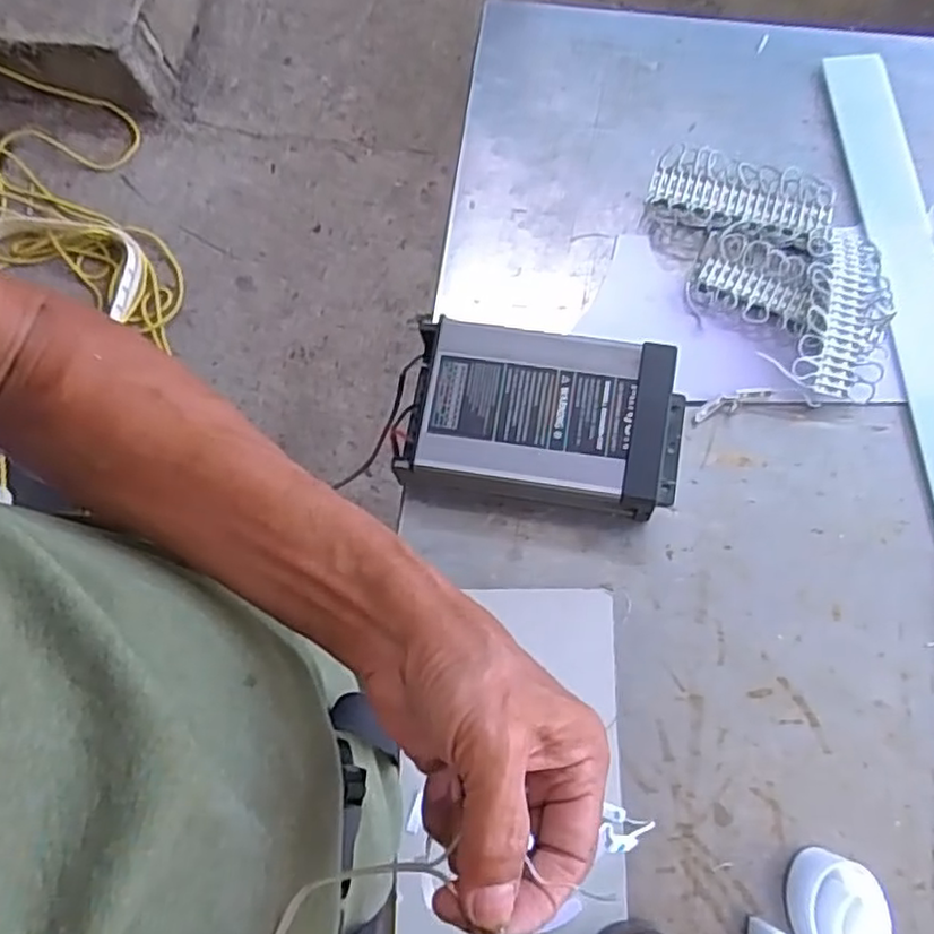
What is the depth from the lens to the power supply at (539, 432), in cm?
52.5
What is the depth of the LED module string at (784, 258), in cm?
57.1
